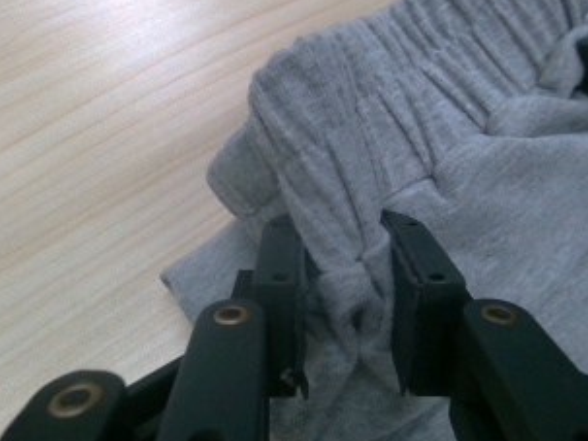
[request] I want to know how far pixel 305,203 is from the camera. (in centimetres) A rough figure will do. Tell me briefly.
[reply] The scene depth at pixel 305,203 is 10 centimeters.
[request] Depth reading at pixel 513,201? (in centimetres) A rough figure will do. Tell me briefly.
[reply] The camera sees pixel 513,201 at a depth of 11 centimeters.
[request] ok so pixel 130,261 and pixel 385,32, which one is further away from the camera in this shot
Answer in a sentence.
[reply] Measured from the camera, the farther of pixel 130,261 and pixel 385,32 is pixel 130,261.
